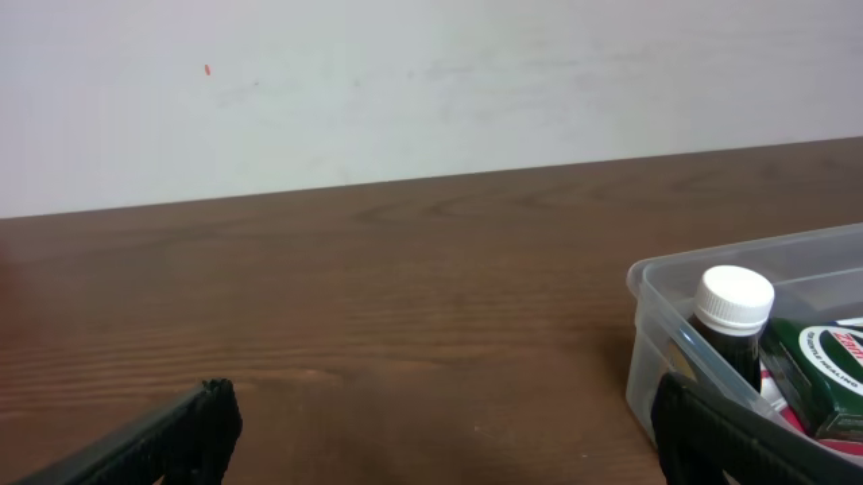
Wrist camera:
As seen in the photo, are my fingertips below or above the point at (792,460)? In the photo, the fingertips are above the point at (792,460).
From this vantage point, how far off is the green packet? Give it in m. 0.234 meters from the camera.
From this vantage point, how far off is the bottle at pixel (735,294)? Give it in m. 0.200 meters from the camera.
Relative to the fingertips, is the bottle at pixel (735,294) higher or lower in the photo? The bottle at pixel (735,294) is higher in the photo.
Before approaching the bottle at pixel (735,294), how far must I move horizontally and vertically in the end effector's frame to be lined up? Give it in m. The sideways and vertical offset from the gripper's axis to the bottle at pixel (735,294) is 0.139 meters right and 0.037 meters down.
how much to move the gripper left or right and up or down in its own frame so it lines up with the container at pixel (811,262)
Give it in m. Move the gripper 0.238 meters right and 0.059 meters down.
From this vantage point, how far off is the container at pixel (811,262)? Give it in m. 0.274 meters from the camera.
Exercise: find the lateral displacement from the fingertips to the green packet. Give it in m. Best guess: 0.204 meters right.
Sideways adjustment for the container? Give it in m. Approximately 0.238 meters right.
